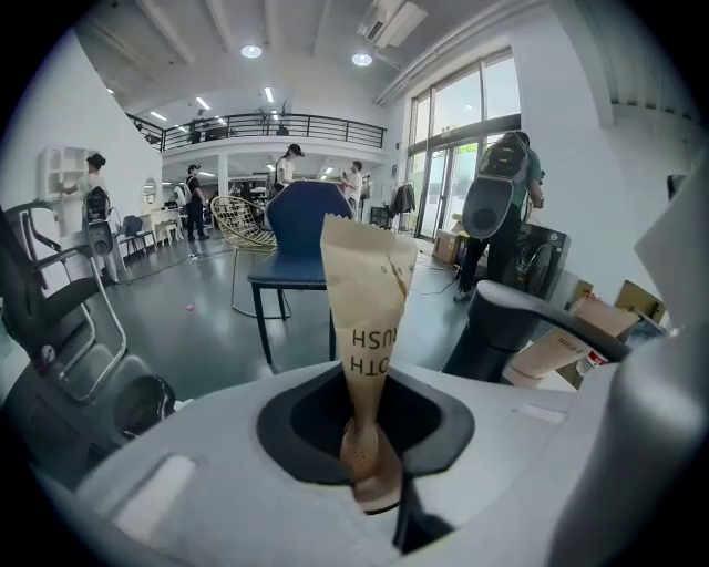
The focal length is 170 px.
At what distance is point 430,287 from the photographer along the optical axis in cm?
165.9

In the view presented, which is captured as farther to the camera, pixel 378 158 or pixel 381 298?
pixel 378 158

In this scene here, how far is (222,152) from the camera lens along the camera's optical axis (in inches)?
135.87

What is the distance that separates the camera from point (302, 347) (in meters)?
0.83

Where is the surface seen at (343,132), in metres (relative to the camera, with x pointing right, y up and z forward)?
(-0.421, 4.817, 4.418)

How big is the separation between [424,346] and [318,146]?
19.218 feet

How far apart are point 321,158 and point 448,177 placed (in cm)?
441.5

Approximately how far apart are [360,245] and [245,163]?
7713 millimetres

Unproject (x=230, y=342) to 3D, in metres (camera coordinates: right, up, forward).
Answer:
(-0.695, -0.354, 0.761)

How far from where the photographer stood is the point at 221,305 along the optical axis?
1.04 meters

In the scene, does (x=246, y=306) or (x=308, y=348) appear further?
(x=246, y=306)

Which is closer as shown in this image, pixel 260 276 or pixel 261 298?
pixel 260 276

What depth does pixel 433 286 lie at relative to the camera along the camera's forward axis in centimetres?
168.2

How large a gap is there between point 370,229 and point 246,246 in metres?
1.01

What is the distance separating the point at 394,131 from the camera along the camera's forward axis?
429.2 cm

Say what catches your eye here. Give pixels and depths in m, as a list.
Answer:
- paper-wrapped toothbrush [368,316]: 0.070 m

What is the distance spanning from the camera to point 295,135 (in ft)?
13.70

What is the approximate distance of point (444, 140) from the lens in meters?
2.96
